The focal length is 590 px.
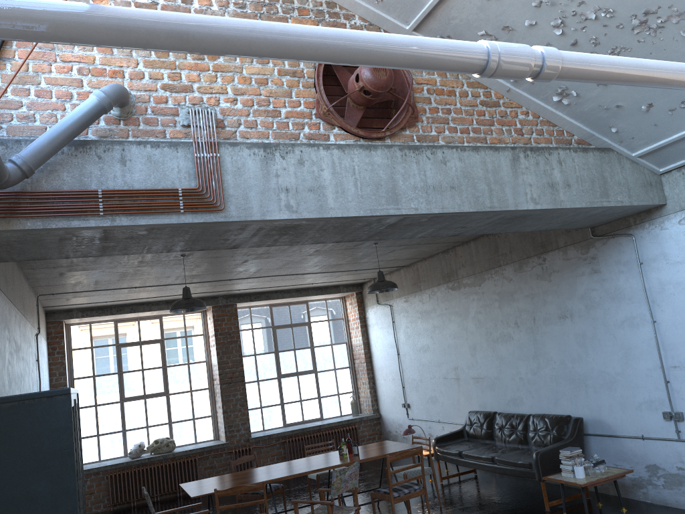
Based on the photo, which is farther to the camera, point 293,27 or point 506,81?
point 506,81

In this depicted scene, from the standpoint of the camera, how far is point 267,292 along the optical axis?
13300 mm

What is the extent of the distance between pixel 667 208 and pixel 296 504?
547 centimetres

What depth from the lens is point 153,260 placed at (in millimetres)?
8166

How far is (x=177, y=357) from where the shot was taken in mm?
13111

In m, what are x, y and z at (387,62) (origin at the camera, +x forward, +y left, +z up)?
(1.70, -0.13, 0.56)

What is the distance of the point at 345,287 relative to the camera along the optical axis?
46.1ft

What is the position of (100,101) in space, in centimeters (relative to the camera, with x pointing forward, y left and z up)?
(428, 174, 112)

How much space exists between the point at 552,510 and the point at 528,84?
16.9ft

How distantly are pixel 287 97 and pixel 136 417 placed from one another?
955 cm

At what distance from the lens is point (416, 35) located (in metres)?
5.76

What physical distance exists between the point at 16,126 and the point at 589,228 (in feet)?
21.7

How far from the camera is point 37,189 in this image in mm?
4219

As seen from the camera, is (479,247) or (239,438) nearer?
(479,247)

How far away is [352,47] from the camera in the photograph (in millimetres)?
1631

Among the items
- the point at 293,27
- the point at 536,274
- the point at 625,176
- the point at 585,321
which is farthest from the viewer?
the point at 536,274

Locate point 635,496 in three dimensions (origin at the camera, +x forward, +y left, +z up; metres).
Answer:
(7.37, -3.65, -2.98)

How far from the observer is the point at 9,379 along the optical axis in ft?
18.7

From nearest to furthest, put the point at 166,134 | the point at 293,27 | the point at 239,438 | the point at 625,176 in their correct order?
the point at 293,27
the point at 166,134
the point at 625,176
the point at 239,438

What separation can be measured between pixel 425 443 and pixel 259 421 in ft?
19.1

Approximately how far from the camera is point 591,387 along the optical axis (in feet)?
26.0

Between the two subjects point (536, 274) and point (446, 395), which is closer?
point (536, 274)

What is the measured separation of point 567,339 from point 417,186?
162 inches
